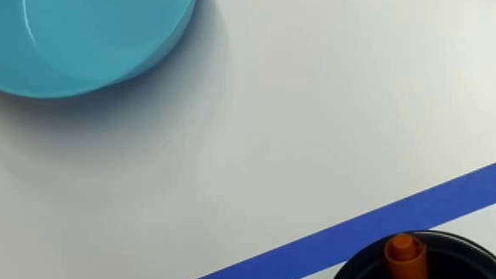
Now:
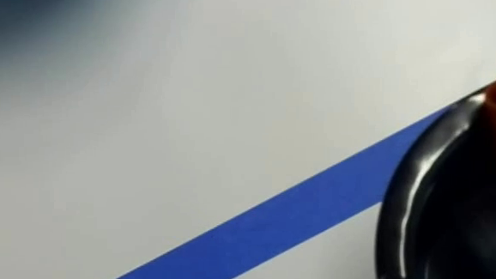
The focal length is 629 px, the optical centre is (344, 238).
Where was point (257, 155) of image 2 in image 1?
[262, 220]
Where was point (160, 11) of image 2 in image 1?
[204, 107]
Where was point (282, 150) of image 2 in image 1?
[279, 218]
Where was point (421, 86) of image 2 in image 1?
[379, 185]
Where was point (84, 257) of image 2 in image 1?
[139, 276]
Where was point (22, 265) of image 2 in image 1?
[97, 276]
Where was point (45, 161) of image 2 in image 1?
[117, 206]
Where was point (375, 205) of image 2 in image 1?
[337, 264]
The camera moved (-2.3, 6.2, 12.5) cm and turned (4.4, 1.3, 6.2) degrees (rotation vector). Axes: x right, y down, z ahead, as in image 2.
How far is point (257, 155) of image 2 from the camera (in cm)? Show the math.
Same point in image 1: (262, 220)
Lens distortion: small
Without the rotation = (262, 220) rotated by (-4.4, -1.3, -6.2) degrees = (248, 278)
Disparity in y = 278 - 155 = 123 px
Pixels from centre = 278 - 238 = 40 px
Depth = (focal length * move down - pixels from centre * move ahead) / disparity = (629 * 6.2 - 40 * 12.5) / 123 = (3899.8 - 500) / 123 = 3399.8 / 123 = 27.6 cm
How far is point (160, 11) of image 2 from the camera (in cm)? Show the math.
Same point in image 1: (204, 107)
Lens distortion: small
Without the rotation = (204, 107) rotated by (-4.4, -1.3, -6.2) degrees = (180, 172)
Disparity in y = 172 - 11 = 161 px
Pixels from centre = 172 - 238 = -66 px
Depth = (focal length * move down - pixels from centre * move ahead) / disparity = (629 * 6.2 - (-66) * 12.5) / 161 = (3899.8 - (-825)) / 161 = 4724.8 / 161 = 29.3 cm
